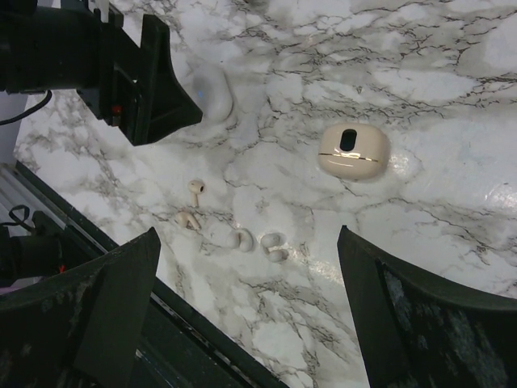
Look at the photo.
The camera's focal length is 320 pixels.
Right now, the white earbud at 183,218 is twenty-three centimetres from the gripper tips.
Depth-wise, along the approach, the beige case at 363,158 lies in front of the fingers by ten centimetres.
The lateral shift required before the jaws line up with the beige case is nine centimetres to the right.
